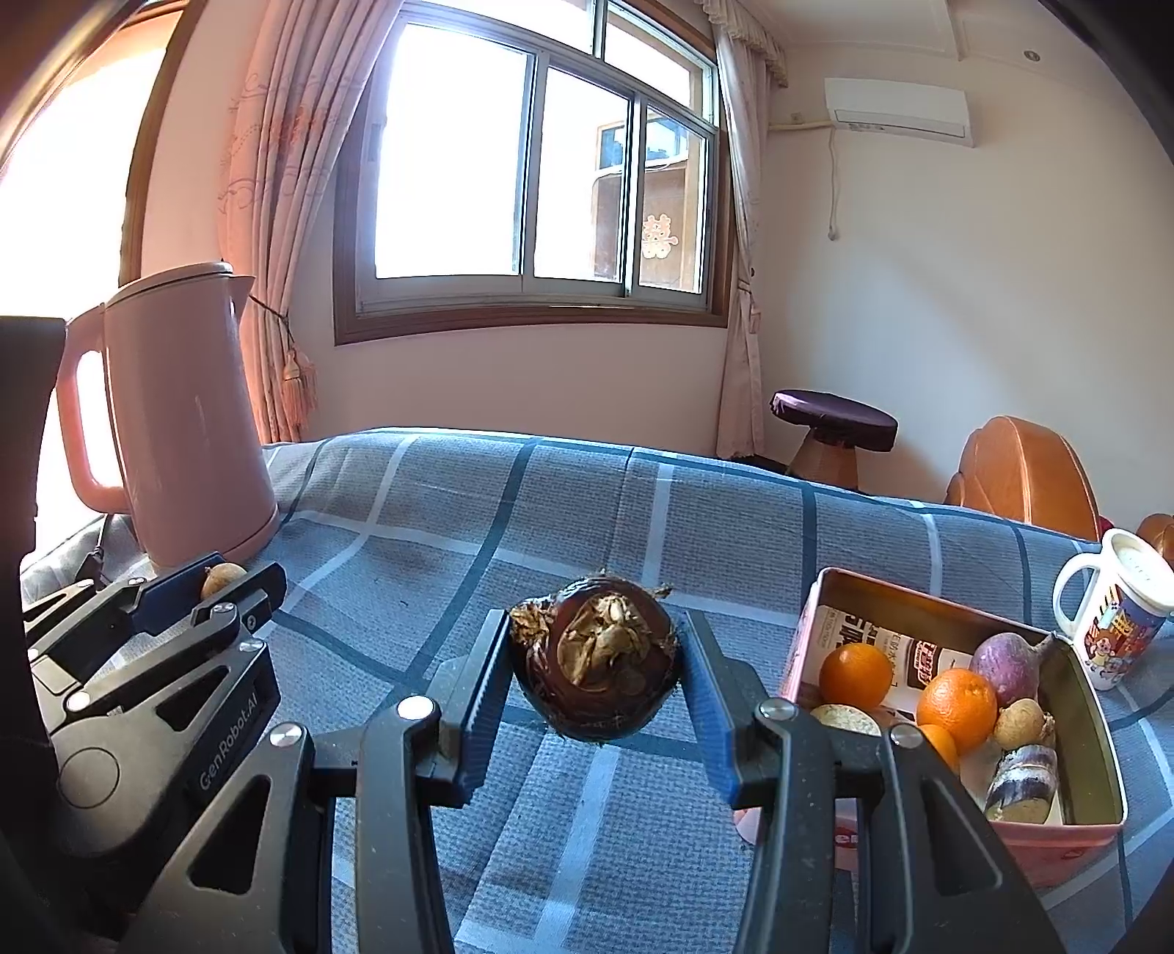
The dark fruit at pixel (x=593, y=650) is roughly 4.0 cm across.
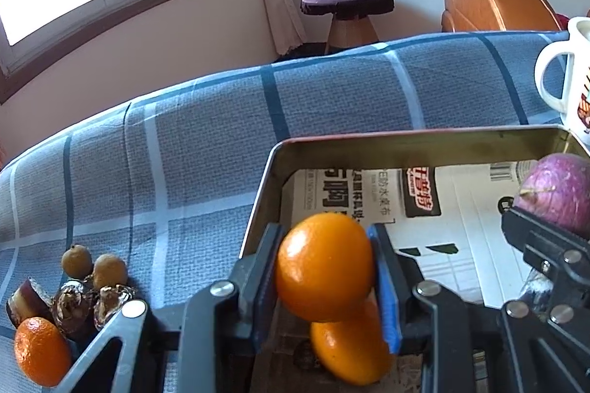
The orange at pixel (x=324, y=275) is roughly 3.2 cm across.
